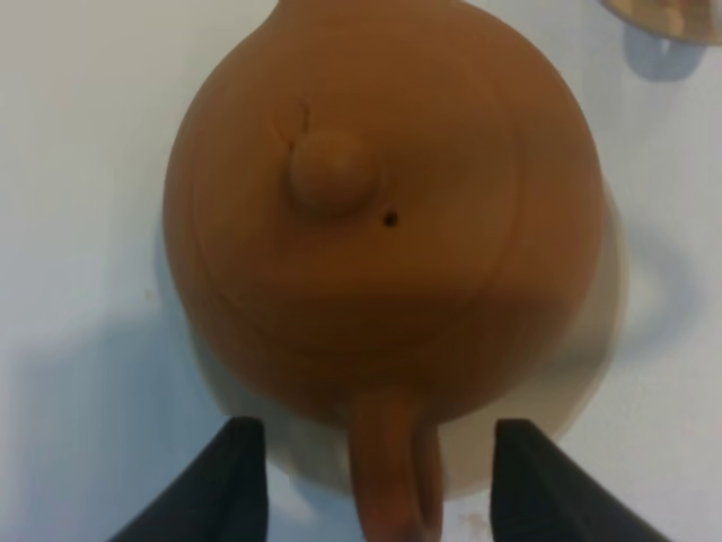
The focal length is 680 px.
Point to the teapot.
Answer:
(377, 204)

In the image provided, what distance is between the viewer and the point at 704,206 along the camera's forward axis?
0.155 m

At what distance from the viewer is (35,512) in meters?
0.181

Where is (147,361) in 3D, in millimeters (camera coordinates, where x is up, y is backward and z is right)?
(-25, -178, -55)

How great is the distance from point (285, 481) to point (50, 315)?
0.078 m

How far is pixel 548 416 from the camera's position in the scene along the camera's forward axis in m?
0.158

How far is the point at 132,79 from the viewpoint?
0.191 meters

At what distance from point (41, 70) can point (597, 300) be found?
0.163m

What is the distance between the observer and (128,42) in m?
0.193

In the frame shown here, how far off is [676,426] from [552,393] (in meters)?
0.026

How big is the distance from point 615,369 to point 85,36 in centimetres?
16.6

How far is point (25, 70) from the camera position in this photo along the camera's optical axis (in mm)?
199

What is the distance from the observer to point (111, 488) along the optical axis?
0.577 ft

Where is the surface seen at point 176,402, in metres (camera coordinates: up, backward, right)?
(-0.035, -0.175, -0.046)

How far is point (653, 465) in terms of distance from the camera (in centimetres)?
15.1
